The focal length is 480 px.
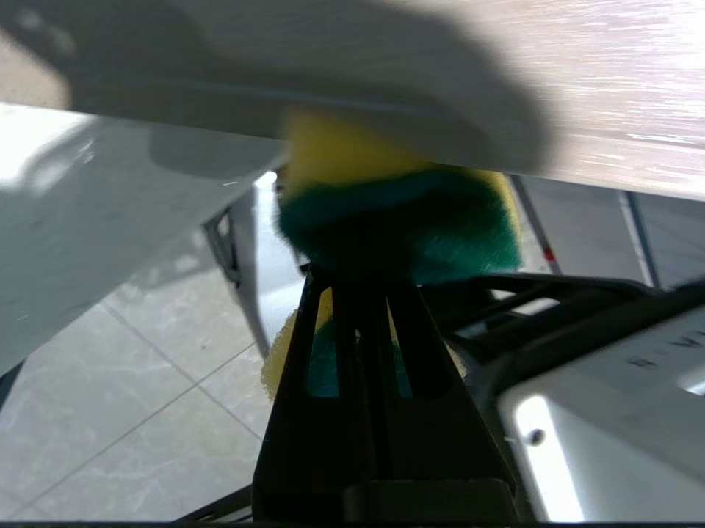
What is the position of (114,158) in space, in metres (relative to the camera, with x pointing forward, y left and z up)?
(0.188, 0.097, 0.043)

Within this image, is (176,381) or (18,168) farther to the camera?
(176,381)

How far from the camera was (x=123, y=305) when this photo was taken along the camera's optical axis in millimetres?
1120

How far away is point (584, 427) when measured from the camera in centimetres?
24.7

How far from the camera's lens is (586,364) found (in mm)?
290

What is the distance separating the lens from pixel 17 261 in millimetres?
192

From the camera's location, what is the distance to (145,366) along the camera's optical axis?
3.900 feet

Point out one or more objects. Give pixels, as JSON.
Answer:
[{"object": "yellow-and-green sponge", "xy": [393, 213]}]

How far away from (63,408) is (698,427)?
4.389 ft

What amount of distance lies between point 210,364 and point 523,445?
3.557 feet

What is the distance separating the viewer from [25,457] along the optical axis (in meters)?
1.18

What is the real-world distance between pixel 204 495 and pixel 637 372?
1.40 meters

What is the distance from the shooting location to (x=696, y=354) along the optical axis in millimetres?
271

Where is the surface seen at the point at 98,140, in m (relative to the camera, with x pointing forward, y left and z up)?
(0.183, 0.101, 0.049)

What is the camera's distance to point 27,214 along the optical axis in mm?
186

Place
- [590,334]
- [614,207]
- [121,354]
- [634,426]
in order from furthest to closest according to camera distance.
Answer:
[121,354] > [614,207] > [590,334] > [634,426]

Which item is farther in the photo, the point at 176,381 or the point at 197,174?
the point at 176,381

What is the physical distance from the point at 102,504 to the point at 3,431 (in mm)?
354
